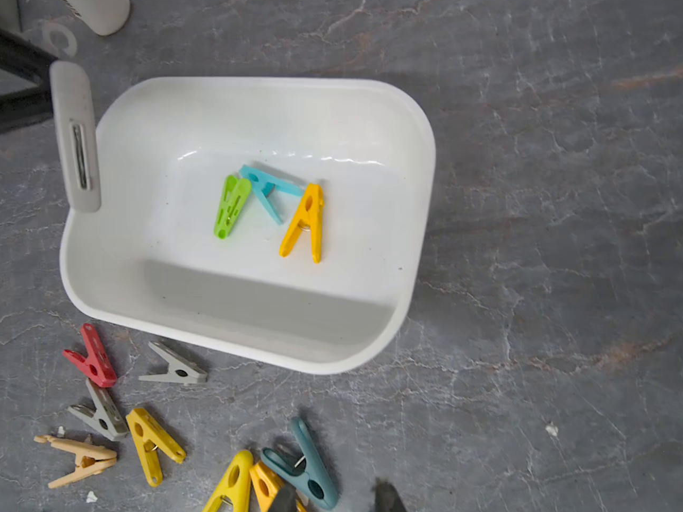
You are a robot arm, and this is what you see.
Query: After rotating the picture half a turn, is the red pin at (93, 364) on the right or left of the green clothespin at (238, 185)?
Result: right
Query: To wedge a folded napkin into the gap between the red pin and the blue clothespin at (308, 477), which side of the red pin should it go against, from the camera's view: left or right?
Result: right
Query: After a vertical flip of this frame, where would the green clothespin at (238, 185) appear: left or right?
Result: left
